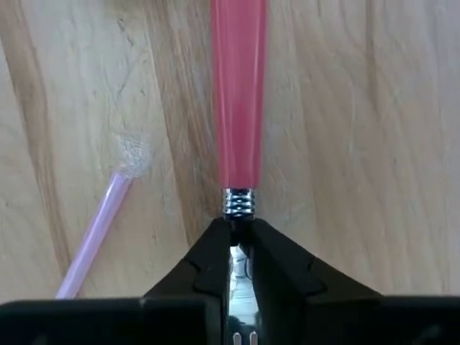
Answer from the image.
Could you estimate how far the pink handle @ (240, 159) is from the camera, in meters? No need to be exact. ~0.08 m
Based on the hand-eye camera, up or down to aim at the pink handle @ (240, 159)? Up
